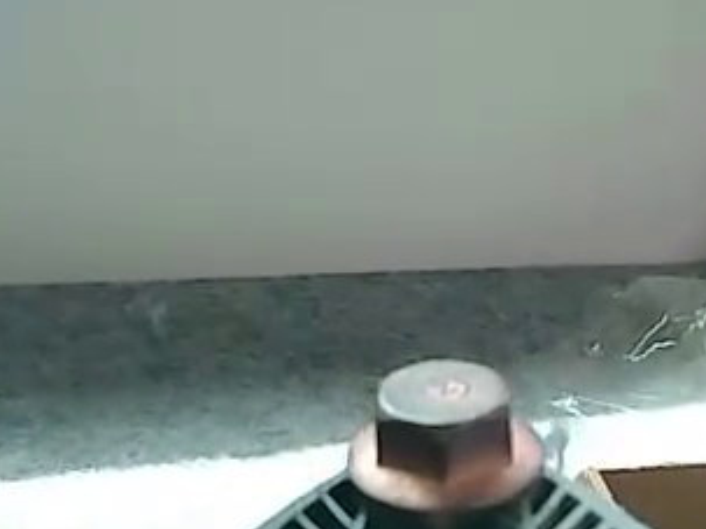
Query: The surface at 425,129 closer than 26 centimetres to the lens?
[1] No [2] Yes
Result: [1]
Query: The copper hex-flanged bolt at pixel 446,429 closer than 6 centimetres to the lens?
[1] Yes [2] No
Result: [2]
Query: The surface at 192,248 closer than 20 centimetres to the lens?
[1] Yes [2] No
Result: [2]
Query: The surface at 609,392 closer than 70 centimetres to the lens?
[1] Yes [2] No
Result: [1]
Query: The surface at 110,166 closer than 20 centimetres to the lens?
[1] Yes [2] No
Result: [2]
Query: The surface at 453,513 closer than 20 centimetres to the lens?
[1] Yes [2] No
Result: [1]
